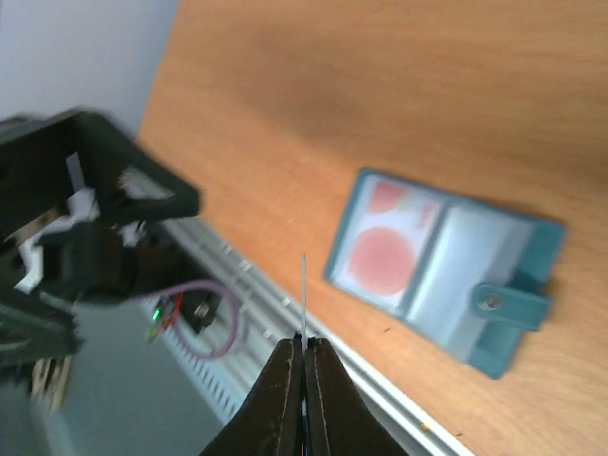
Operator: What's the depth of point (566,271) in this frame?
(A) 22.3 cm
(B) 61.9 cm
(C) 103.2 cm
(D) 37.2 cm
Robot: (A)
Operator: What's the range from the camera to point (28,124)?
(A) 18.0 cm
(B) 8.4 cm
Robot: (A)
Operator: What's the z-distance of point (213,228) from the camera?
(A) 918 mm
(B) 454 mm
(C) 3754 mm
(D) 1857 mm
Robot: (B)
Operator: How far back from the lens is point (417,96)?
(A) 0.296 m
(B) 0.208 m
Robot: (A)
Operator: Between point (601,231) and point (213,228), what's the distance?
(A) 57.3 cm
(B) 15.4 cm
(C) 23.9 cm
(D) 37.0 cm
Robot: (D)
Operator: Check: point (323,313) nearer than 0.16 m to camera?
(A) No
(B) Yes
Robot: (A)
